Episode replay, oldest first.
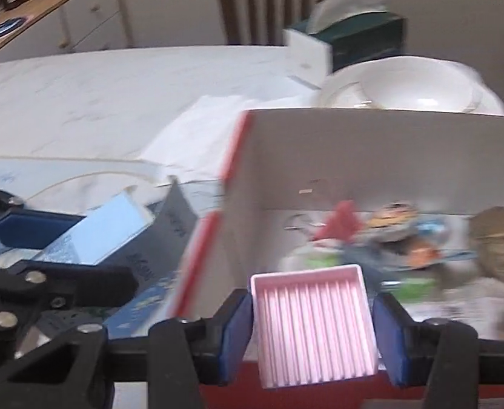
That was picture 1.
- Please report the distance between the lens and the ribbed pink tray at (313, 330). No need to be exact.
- About 15 cm.
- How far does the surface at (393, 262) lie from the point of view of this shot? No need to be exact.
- About 31 cm.
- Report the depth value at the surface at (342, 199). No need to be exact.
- About 39 cm.
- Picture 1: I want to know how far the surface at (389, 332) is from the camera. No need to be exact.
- About 11 cm.
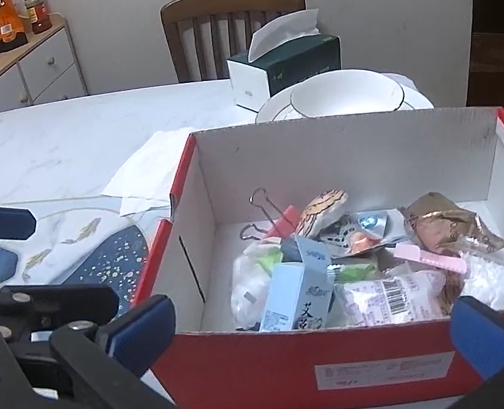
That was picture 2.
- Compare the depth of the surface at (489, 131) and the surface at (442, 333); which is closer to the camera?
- The surface at (442, 333).
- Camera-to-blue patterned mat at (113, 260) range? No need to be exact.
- About 44 cm.
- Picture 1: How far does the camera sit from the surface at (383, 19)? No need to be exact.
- About 55 cm.
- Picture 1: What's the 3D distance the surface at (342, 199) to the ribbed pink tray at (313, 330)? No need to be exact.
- About 26 cm.
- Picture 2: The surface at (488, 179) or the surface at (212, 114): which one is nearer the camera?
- The surface at (488, 179).
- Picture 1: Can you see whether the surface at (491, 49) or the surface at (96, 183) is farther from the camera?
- The surface at (491, 49).
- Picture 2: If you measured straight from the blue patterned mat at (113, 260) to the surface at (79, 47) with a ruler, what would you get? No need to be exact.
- About 121 cm.
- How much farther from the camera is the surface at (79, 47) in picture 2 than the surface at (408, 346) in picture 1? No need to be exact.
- 131 cm.
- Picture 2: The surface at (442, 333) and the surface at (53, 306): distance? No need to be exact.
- About 18 cm.
